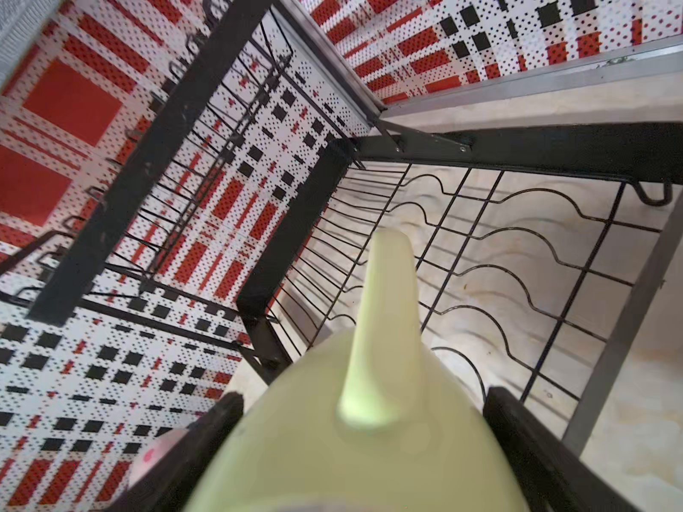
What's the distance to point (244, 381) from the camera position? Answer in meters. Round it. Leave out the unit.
0.47
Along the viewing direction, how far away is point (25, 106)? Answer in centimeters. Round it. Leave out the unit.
37
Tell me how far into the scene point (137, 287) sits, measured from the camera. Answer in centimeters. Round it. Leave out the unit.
47
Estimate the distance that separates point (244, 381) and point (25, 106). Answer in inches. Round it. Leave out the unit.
17
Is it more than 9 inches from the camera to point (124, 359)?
yes
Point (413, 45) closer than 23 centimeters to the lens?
no
